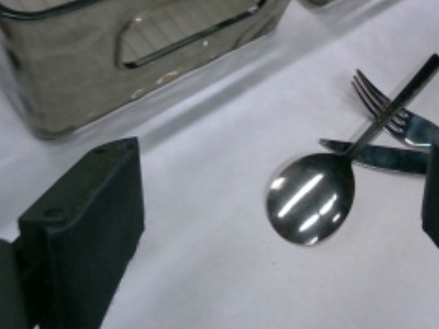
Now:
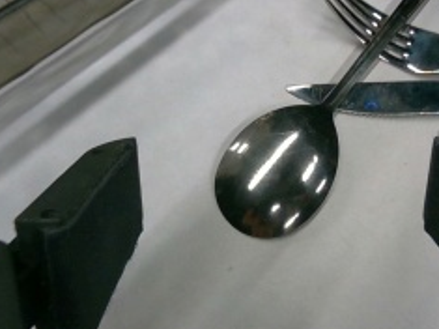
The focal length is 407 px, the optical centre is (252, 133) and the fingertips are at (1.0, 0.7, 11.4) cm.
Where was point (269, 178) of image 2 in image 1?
[303, 203]
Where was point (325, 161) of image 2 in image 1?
[343, 197]
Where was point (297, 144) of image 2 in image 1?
[324, 181]
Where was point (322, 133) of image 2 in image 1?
[344, 174]
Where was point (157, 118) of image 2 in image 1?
[228, 147]
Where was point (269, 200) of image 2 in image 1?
[302, 220]
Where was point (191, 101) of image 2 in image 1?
[252, 139]
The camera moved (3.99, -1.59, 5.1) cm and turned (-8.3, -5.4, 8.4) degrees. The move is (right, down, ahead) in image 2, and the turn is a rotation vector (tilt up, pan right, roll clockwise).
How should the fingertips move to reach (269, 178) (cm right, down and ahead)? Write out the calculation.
Same point in image 1: (303, 203)
Lens distortion: small
Without the rotation = (303, 203) rotated by (8.3, 5.4, -8.4) degrees = (347, 133)
Parallax in x = 347 - 269 = 78 px
Pixels from centre = 347 - 252 = 95 px
Depth = (focal length * move right - pixels from centre * move ahead) / parallax = (407 * 3.99 - 95 * 5.1) / 78 = (1623.93 - 484.5) / 78 = 1139.43 / 78 = 14.6 cm
Right of the camera = (x - centre x) * depth / focal length = (269 - 252) * 14.6 / 407 = 0.6 cm
Down from the camera = (y - centre y) * depth / focal length = (178 - 133) * 14.6 / 407 = 1.6 cm
From the fingertips = (right, down, depth) - fingertips = (0.6, 1.6, 14.6) - (1.0, 0.7, 11.4) = (-0.4, 0.9, 3.2) cm
Would closing now pinch that exact spot? no
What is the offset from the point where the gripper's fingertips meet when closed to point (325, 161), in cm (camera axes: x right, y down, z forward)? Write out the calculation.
Same point in image 1: (343, 197)
Lens distortion: small
Without the rotation = (343, 197) rotated by (8.3, 5.4, -8.4) degrees = (387, 122)
Parallax in x = 387 - 325 = 62 px
Pixels from centre = 387 - 252 = 135 px
Depth = (focal length * move right - pixels from centre * move ahead) / parallax = (407 * 3.99 - 135 * 5.1) / 62 = (1623.93 - 688.5) / 62 = 935.43 / 62 = 15.1 cm
Right of the camera = (x - centre x) * depth / focal length = (325 - 252) * 15.1 / 407 = 2.7 cm
Down from the camera = (y - centre y) * depth / focal length = (161 - 133) * 15.1 / 407 = 1.0 cm
From the fingertips = (right, down, depth) - fingertips = (2.7, 1.0, 15.1) - (1.0, 0.7, 11.4) = (1.7, 0.3, 3.7) cm
Would closing now pinch that exact spot? no
